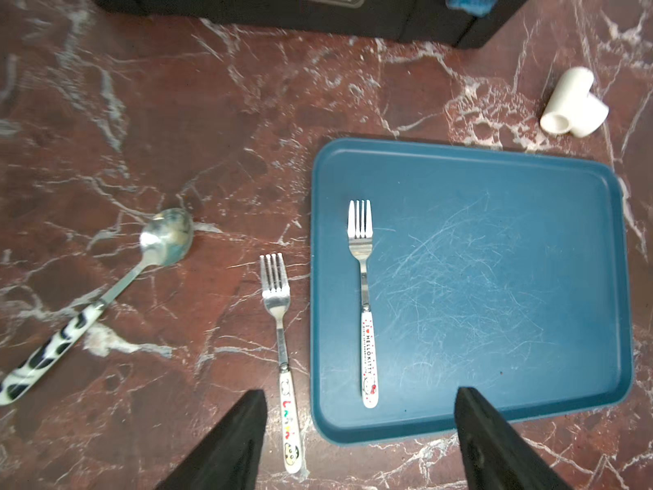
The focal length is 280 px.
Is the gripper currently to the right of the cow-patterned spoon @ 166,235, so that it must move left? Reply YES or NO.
YES.

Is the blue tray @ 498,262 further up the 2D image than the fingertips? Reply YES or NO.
YES.

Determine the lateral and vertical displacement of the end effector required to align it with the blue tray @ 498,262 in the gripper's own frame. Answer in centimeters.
Right by 15.1 centimeters; down by 6.5 centimeters.

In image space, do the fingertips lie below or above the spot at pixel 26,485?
Above.

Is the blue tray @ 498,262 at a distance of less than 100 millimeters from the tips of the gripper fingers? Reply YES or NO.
NO.

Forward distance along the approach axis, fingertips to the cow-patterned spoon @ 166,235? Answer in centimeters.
13.2 centimeters.

